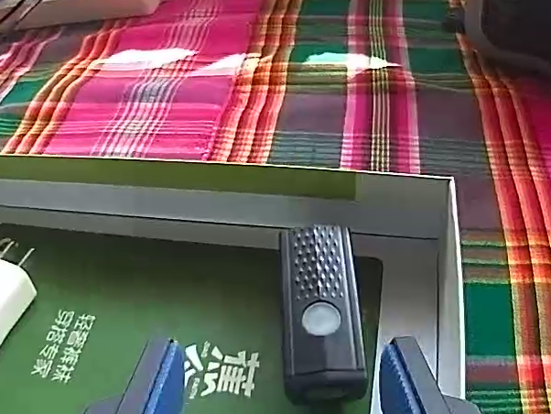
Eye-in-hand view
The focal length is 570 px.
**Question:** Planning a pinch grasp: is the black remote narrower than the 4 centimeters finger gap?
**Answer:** yes

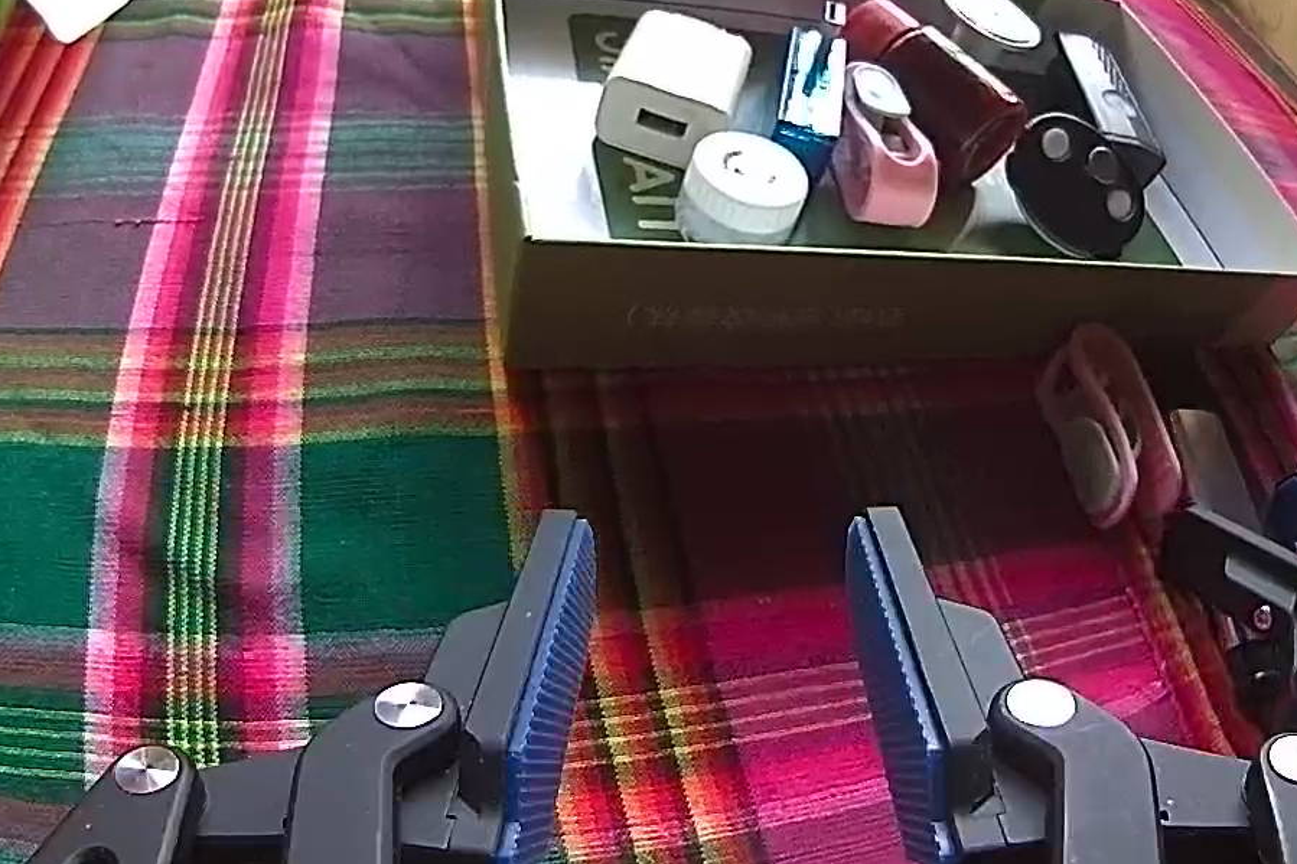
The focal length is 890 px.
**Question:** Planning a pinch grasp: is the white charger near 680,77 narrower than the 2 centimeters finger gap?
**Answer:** no

